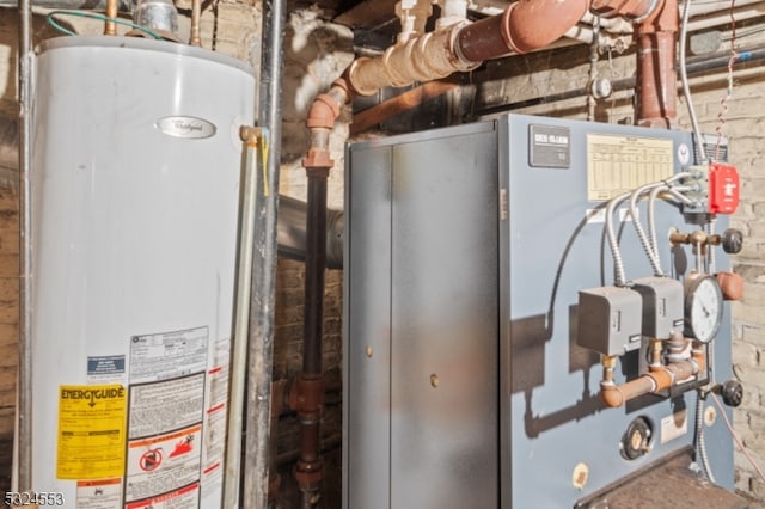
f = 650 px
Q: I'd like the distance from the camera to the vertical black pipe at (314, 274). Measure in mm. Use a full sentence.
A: Measured from the camera, the vertical black pipe at (314, 274) is 1618 mm away.
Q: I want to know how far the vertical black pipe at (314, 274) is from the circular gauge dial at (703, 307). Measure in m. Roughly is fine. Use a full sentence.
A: The distance from the vertical black pipe at (314, 274) to the circular gauge dial at (703, 307) is 0.87 m.
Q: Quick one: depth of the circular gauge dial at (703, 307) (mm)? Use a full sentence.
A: Seen from the camera, the circular gauge dial at (703, 307) lies at a depth of 1145 mm.
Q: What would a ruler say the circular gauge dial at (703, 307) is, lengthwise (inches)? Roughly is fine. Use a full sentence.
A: The physical length of the circular gauge dial at (703, 307) comes to roughly 5 in.
